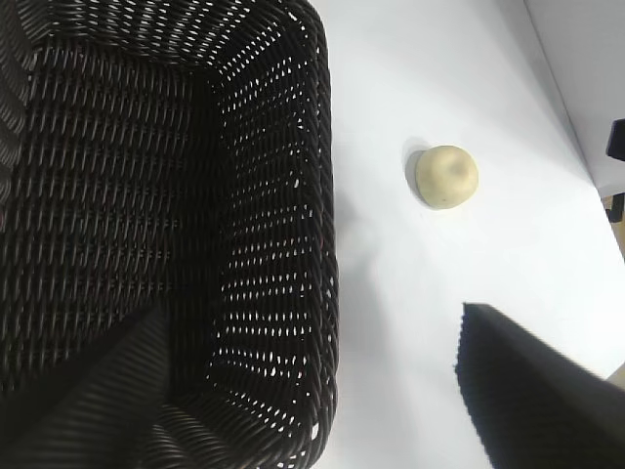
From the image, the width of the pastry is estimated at 7.9 centimeters.
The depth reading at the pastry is 61.2 centimeters.
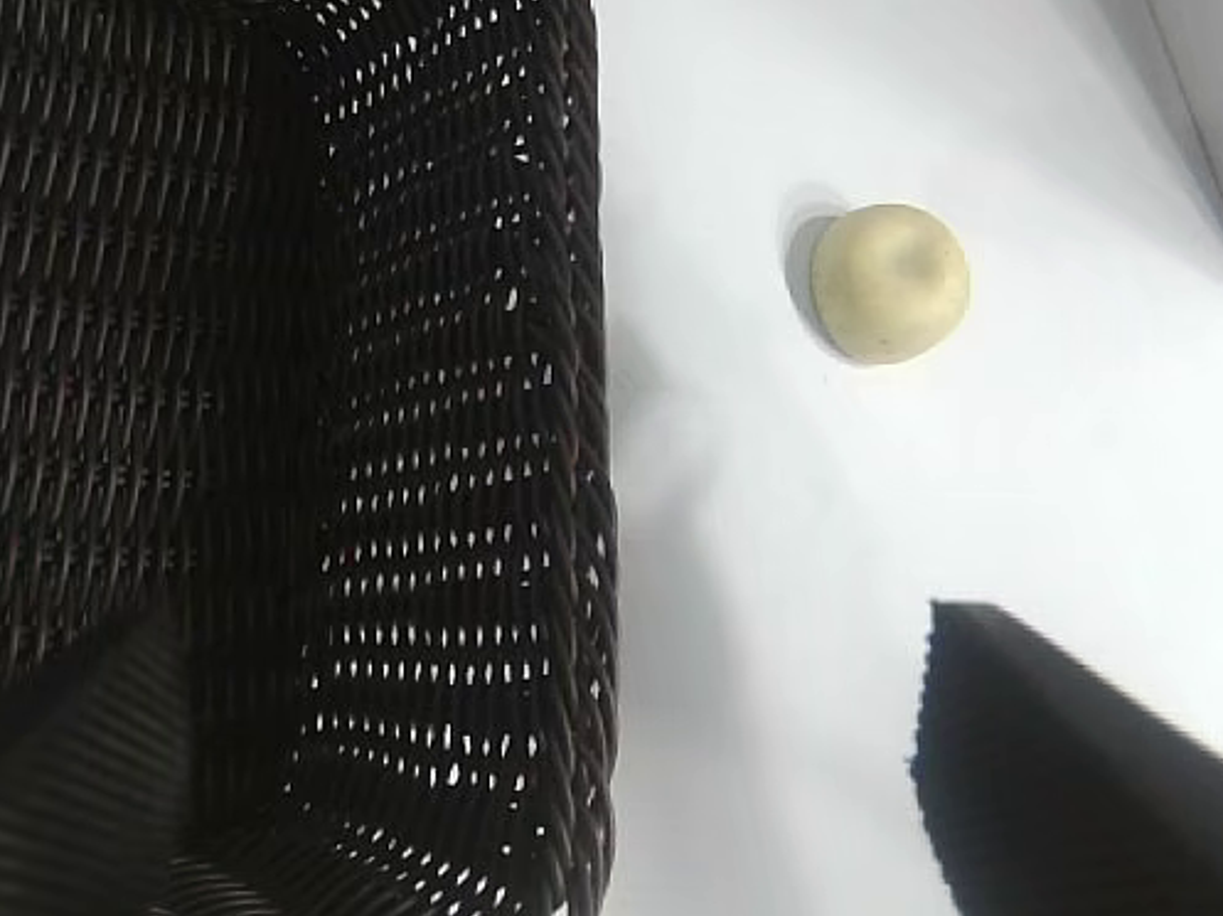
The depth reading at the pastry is 61.2 centimeters.
